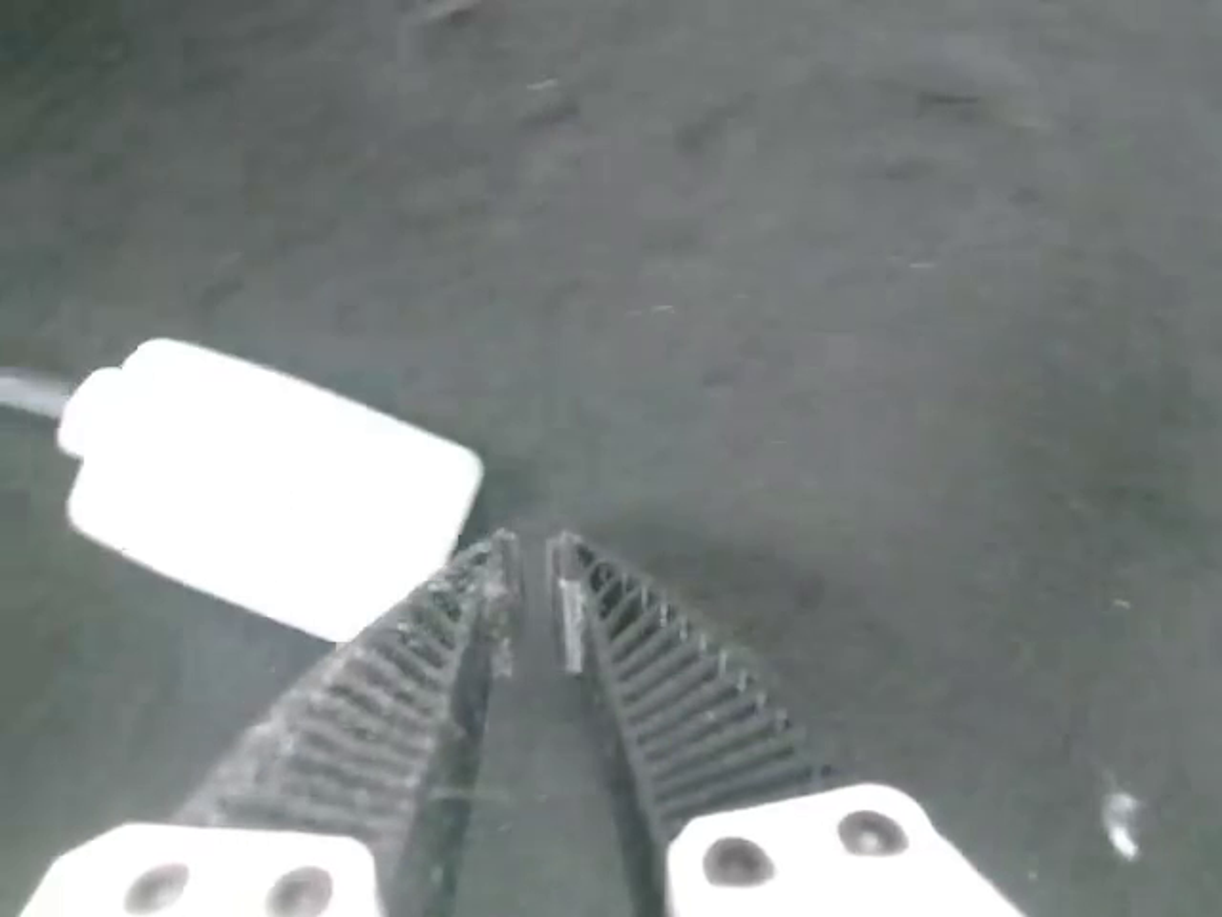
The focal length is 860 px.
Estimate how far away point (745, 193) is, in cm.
14.2
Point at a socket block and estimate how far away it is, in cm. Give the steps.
Location: (268, 488)
Edge pixels: (178, 582), (264, 368)
Size in the image = √((264 - 178)² + (582 - 368)²) = 231 px
Actual size ≈ 3.4 cm
Depth = focal length · actual size / size in the image = 860 · 3.4 / 231 = 12.7 cm
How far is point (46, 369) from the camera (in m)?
0.13
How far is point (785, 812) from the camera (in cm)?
7.8
